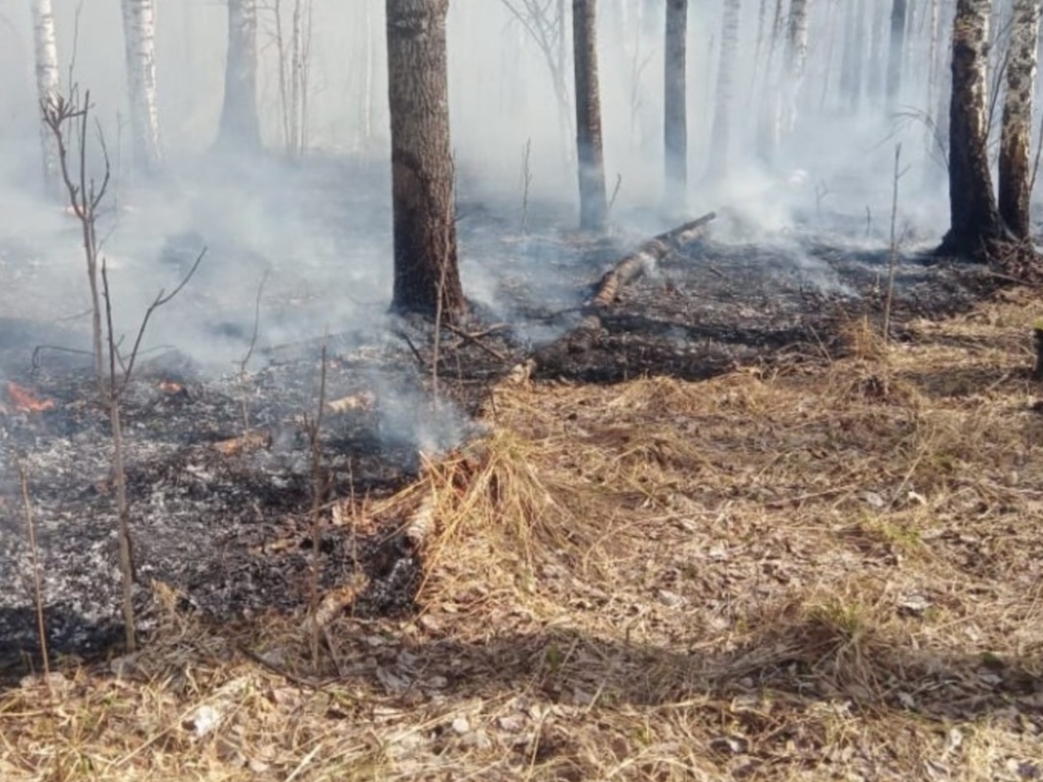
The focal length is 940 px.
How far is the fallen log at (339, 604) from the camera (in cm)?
365.0
